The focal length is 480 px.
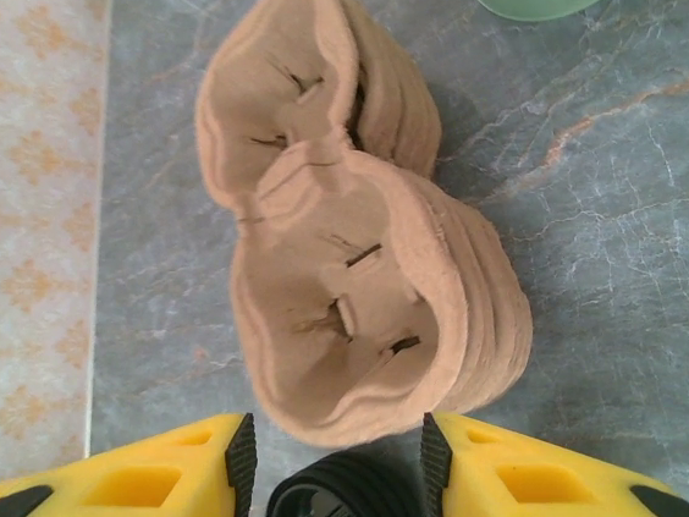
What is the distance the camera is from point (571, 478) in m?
0.067

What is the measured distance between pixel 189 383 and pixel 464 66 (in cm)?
33.3

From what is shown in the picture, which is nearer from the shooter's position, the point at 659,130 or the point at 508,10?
the point at 659,130

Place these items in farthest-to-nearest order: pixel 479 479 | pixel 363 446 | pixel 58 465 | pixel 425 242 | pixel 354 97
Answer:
pixel 58 465, pixel 363 446, pixel 354 97, pixel 425 242, pixel 479 479

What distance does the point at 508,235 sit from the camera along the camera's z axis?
270 mm

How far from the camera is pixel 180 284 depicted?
42.7 cm

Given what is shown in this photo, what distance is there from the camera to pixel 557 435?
0.834ft

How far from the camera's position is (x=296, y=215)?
20.4cm

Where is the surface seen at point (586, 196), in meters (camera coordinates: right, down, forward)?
(0.126, -0.032, 0.249)

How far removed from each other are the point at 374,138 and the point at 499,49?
0.125 m

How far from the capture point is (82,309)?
1.890 ft

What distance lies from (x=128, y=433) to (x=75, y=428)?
0.533 ft

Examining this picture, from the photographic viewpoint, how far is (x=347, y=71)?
0.629ft

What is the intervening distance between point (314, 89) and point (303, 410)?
0.169 m

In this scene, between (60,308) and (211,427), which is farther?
(60,308)

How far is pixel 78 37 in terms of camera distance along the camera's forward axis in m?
0.555

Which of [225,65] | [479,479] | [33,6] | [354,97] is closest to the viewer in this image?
[479,479]

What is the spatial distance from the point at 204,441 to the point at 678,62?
0.876 ft

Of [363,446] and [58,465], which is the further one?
[58,465]

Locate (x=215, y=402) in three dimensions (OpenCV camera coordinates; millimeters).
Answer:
(-108, 121, 398)

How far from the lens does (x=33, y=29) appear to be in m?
0.515

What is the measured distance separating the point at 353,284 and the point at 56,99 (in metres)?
0.497

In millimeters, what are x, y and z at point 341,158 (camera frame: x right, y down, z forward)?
(-1, -41, 197)
